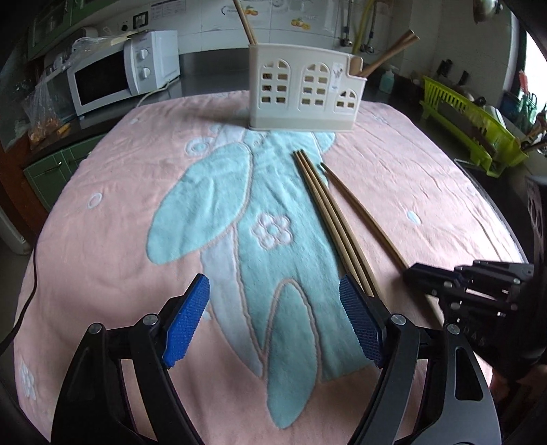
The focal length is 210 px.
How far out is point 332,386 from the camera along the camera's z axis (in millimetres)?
109

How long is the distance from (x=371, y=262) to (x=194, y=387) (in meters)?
0.176

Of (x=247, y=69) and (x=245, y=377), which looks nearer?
(x=245, y=377)

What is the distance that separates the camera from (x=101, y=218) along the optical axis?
0.183 m

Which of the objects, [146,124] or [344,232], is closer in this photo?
[344,232]

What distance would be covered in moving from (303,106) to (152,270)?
305 mm

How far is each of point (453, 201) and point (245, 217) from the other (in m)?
0.322

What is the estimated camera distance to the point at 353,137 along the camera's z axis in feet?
1.092

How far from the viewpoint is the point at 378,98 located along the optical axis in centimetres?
68.2

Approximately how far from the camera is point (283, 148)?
28.5cm

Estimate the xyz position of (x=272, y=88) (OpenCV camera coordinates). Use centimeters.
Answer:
(-0.5, -19.8, 27.1)

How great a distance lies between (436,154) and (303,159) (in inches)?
13.27

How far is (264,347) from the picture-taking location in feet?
0.419

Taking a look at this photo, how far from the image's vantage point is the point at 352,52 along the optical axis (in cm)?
80.6

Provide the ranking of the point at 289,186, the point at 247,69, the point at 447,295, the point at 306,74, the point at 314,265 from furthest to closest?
the point at 247,69 → the point at 306,74 → the point at 289,186 → the point at 314,265 → the point at 447,295

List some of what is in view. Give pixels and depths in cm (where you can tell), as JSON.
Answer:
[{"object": "white microwave", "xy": [120, 72]}, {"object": "green dish rack", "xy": [471, 126]}, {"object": "pink towel", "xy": [103, 222], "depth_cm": 18.0}, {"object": "single chopstick", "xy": [362, 212], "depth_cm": 21.4}, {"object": "white utensil holder", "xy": [301, 99], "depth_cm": 28.8}]

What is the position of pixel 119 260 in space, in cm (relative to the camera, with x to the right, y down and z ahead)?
(-14.6, 3.7, 15.5)

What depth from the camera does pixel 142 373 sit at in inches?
1.70
